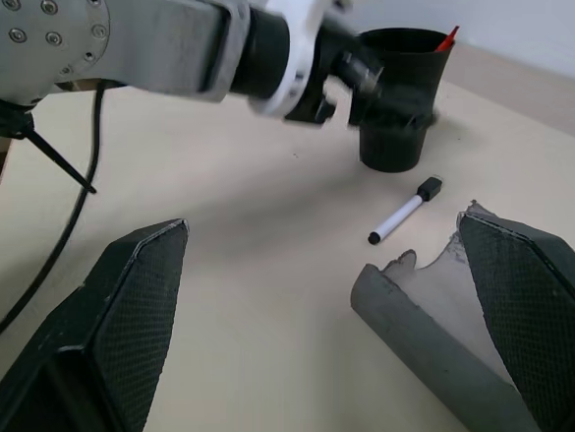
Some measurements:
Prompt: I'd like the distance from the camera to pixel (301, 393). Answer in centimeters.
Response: 20.1 cm

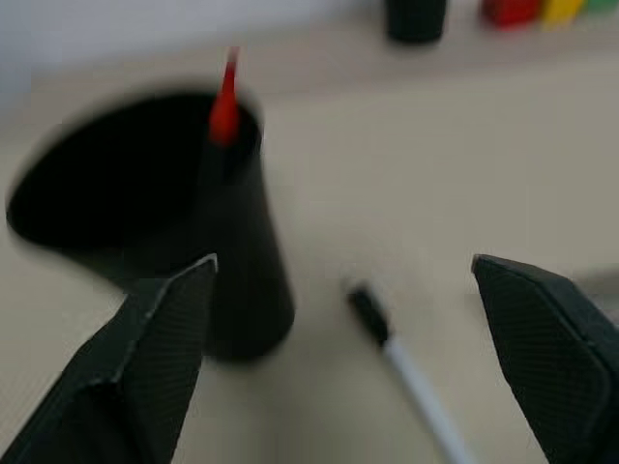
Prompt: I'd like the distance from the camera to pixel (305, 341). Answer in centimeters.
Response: 19.5 cm

